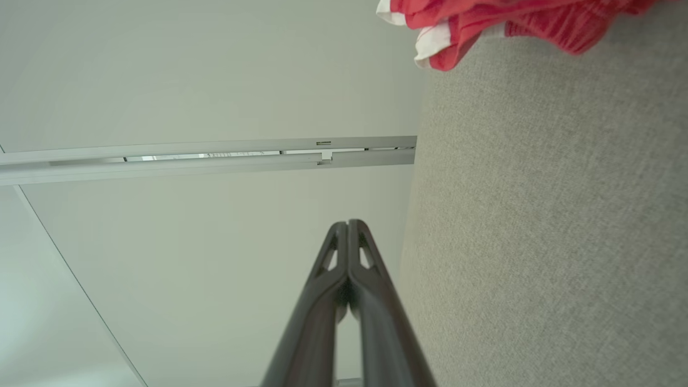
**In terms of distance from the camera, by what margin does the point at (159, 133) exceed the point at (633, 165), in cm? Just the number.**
58.2

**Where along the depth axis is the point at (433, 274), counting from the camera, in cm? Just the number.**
34.0

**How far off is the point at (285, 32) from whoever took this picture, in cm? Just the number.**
63.2

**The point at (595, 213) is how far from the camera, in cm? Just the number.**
14.1

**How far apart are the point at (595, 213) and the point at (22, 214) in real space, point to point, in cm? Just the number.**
112.4

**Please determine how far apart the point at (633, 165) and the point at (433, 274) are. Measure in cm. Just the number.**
24.0

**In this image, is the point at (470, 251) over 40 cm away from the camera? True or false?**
false

